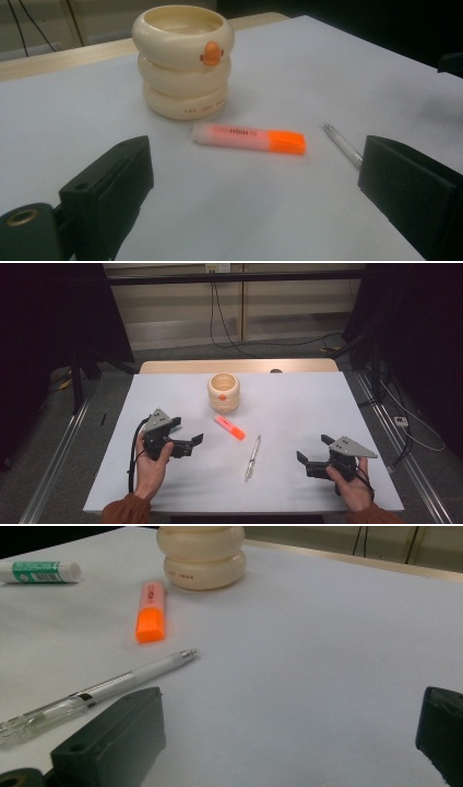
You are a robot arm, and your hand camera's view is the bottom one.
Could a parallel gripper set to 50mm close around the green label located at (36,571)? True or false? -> true
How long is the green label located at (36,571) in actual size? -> 56mm
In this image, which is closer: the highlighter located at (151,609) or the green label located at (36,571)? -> the highlighter
